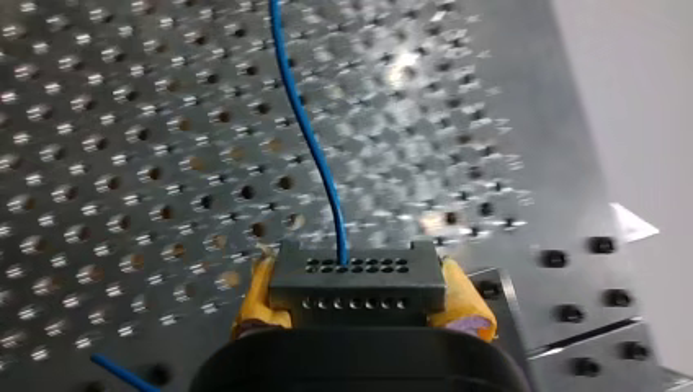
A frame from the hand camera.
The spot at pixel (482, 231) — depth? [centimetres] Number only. 26.1
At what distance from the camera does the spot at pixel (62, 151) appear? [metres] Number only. 0.234
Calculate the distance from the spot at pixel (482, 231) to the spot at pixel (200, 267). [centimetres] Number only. 14.6
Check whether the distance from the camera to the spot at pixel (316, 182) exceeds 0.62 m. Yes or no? No
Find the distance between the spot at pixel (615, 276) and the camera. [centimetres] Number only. 27.0
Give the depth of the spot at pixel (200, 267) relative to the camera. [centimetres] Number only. 24.0
